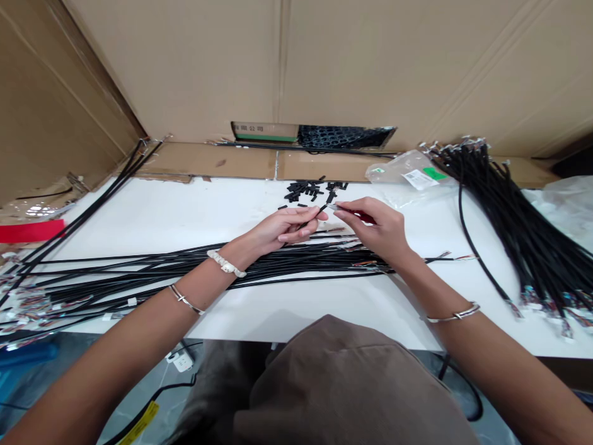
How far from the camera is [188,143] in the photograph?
19.57 inches

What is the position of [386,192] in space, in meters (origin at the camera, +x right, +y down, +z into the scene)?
(0.193, -0.086, 0.441)

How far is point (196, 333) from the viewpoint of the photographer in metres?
0.233

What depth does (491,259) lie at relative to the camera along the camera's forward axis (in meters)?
0.355

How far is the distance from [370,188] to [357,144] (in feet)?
0.699

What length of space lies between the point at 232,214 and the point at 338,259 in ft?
0.702

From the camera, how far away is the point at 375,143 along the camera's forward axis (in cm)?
55.9

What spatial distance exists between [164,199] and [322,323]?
38.5 centimetres

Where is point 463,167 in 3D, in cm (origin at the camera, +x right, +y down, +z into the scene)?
(37.4, -16.5, 47.3)

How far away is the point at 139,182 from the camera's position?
39.5 cm

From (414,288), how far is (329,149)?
47.2 cm

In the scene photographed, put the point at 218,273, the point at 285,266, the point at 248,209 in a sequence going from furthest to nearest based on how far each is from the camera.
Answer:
the point at 248,209, the point at 285,266, the point at 218,273

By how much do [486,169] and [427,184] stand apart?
0.455 feet

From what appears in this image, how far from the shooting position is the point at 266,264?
0.956 feet

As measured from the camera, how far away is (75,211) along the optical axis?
12.72 inches

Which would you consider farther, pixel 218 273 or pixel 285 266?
pixel 285 266

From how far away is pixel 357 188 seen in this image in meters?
0.450

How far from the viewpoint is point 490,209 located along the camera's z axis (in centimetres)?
42.1

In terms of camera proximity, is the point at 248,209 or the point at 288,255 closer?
the point at 288,255

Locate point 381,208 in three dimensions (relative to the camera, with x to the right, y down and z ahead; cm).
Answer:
(10.1, -2.2, 24.6)

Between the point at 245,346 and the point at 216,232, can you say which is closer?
the point at 216,232

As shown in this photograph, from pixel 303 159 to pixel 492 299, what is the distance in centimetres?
49.2

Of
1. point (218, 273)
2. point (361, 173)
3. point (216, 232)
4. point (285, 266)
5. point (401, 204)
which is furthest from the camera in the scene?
point (361, 173)
